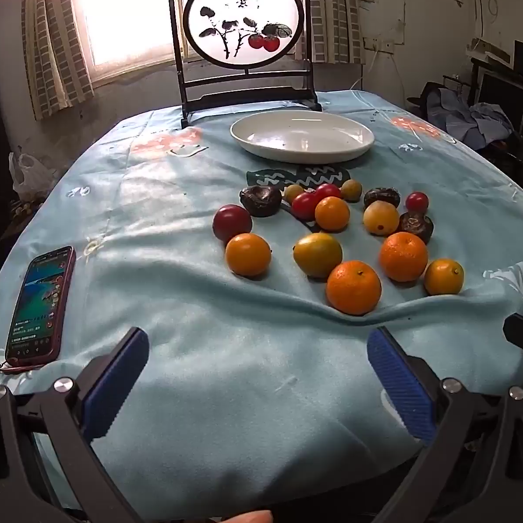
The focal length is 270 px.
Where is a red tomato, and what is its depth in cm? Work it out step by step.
Position in the image: (304, 203)
Opposite edges: (300, 219), (308, 192)
Span in the image = sqrt((308 - 300)^2 + (219 - 192)^2) = 28 px
True span ≈ 3.2 cm
Distance = focal length * true span / span in the image = 270 * 3.2 / 28 = 30.9 cm
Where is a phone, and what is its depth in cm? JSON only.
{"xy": [39, 312], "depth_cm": 20.6}
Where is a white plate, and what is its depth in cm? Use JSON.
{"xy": [292, 136], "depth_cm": 47.7}
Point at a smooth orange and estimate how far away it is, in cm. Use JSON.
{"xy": [353, 288], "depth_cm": 18.7}
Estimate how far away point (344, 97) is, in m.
0.727
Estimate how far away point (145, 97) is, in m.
1.077
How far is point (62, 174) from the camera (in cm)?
111.2
